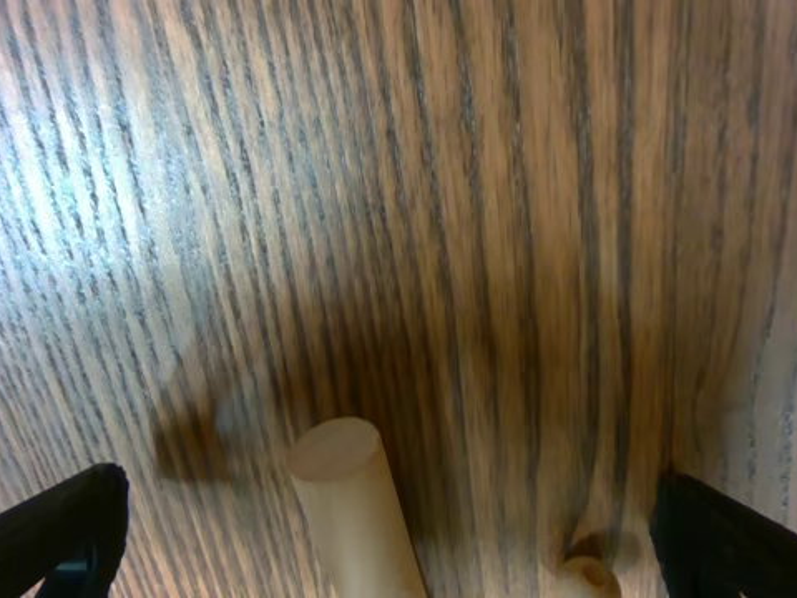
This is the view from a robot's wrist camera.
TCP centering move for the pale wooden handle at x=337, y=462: Left: 8 millimeters and up: 13 millimeters
